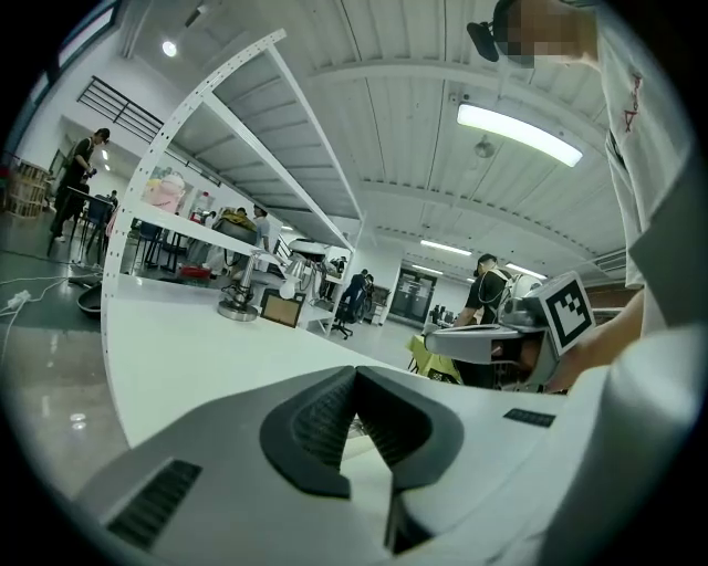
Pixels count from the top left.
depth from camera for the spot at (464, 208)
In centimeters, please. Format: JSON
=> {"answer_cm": 220.8}
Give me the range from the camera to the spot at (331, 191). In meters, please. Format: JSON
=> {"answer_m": 1.537}
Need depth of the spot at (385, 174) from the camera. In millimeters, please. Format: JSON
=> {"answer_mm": 2386}
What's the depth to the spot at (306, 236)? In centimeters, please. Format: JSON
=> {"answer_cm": 195.6}
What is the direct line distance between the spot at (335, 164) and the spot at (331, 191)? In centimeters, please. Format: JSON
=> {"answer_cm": 44.1}
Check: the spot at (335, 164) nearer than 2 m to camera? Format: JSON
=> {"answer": true}
